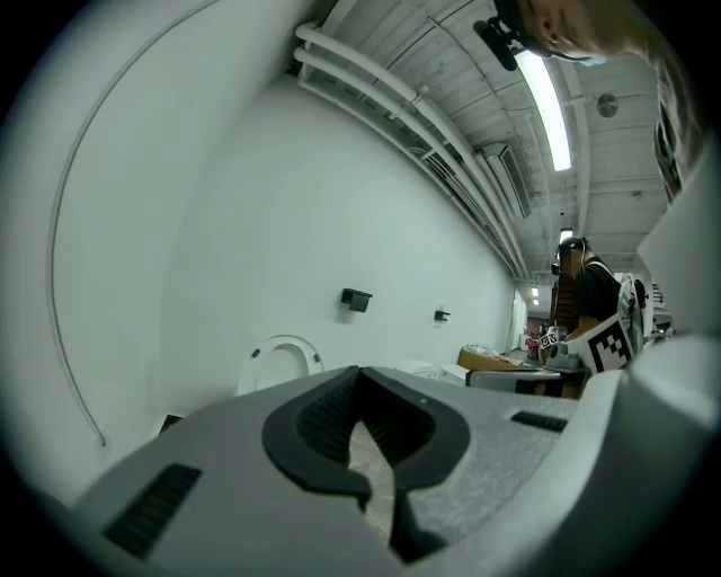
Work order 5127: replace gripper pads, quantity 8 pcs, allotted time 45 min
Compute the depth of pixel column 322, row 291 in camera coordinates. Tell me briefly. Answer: Close to 1.06 meters.
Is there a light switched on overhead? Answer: Yes, a long bright one
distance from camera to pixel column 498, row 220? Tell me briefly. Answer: I'd estimate 2.04 meters.
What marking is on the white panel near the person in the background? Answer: It has a black-and-white square pattern, like a fiducial marker.
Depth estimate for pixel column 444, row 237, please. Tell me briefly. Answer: Maybe 1.81 meters.
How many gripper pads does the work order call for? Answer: 8 pcs
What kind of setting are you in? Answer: An indoor room with white walls
